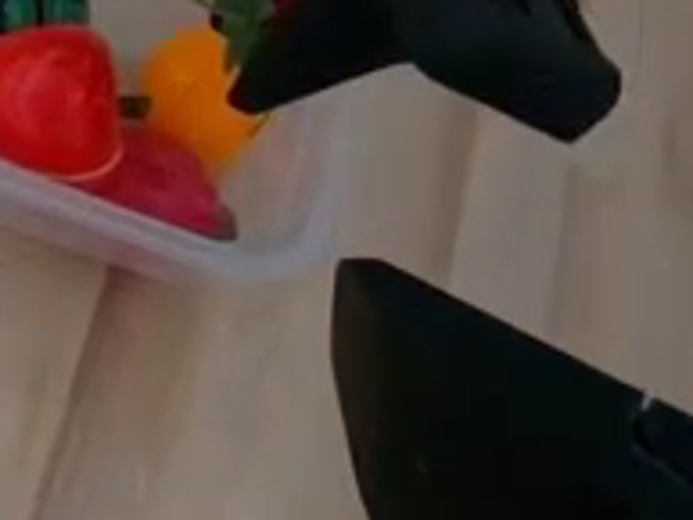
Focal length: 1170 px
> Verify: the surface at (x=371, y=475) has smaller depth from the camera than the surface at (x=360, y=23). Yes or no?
yes
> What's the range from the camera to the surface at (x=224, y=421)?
17.8 inches
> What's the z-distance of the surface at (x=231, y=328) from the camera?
18.2 inches
